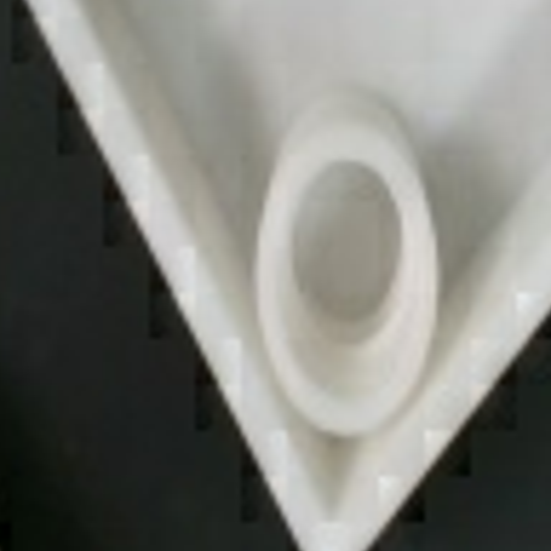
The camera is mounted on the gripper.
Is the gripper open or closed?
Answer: Can't tell, no gripper is visible
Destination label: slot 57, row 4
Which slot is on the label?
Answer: Slot 57
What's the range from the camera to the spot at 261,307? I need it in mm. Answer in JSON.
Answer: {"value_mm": 161}
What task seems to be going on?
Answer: Unclear, perhaps assembling parts
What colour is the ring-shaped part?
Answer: The ring-shaped part is white.
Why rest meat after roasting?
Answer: Resting helps the meat keep more of its juices when it is cut.
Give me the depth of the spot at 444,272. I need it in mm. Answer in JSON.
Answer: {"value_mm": 183}
